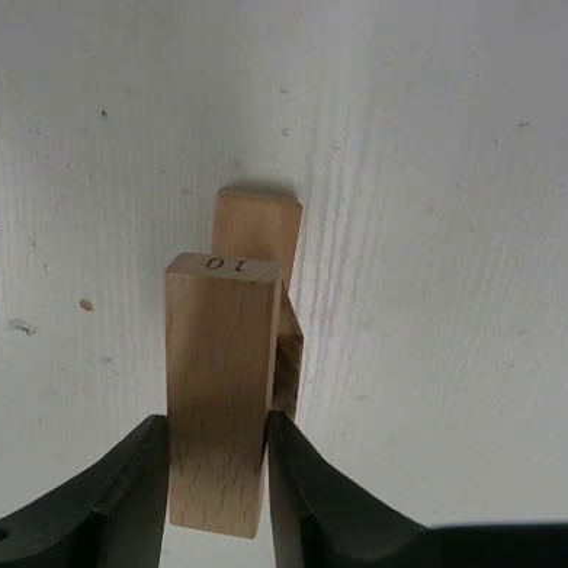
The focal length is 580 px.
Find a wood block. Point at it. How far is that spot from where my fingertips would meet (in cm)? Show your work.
Where the fingertips would meet: at (218, 427), depth ≈ 14.9 cm
Wood block: at (224, 298), depth ≈ 12.7 cm
Forward = object depth − fingertip depth = 12.7 − 14.9 = -2.2 cm
Right of the fingertips ≈ 0.2 cm
Down from the fingertips ≈ -3.1 cm
Distance = √(forward² + right² + down²) = √((-2.2)² + 0.2² + (-3.1)²) = 3.8 cm
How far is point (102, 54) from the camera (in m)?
0.188
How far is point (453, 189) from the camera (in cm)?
21.0
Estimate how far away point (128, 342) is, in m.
0.231
